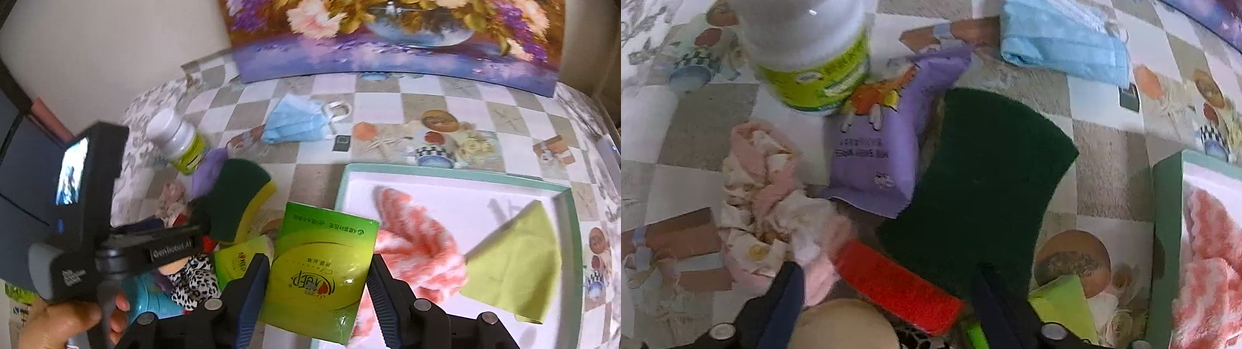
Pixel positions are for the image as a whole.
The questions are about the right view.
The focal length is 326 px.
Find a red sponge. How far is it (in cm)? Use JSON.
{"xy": [902, 293], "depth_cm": 10.9}
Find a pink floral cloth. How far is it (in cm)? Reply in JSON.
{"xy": [764, 192], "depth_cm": 14.7}
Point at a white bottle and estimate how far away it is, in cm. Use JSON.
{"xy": [801, 16], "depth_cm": 10.6}
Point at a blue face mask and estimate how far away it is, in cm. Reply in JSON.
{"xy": [1062, 32], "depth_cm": 16.5}
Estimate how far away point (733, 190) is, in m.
0.152
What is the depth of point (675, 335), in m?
0.153
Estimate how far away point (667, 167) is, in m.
0.180
